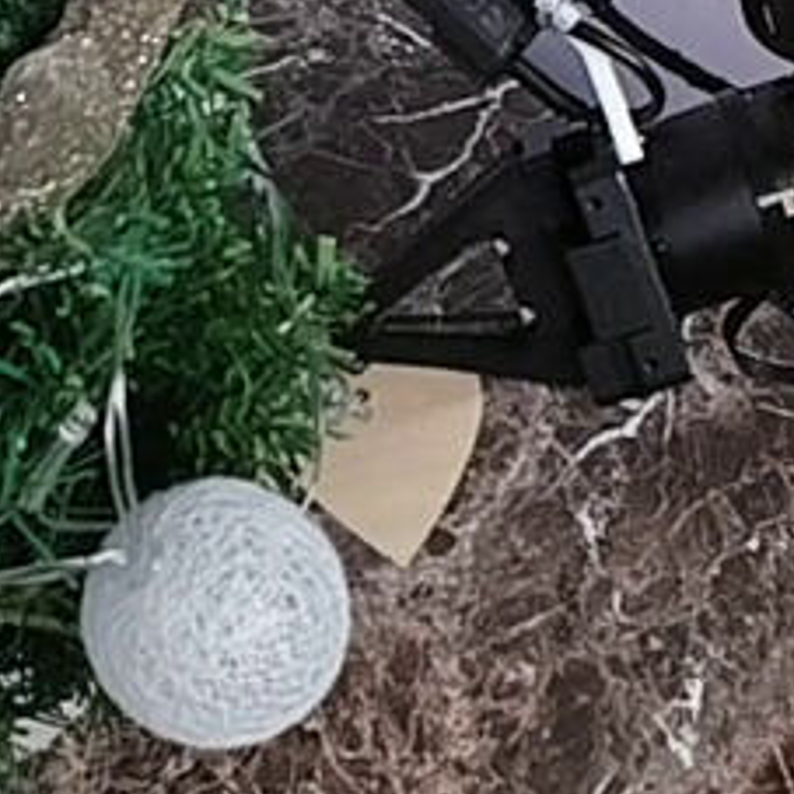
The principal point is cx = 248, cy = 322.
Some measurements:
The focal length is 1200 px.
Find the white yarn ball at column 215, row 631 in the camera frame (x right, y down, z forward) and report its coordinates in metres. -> -0.006, 0.053, 0.201
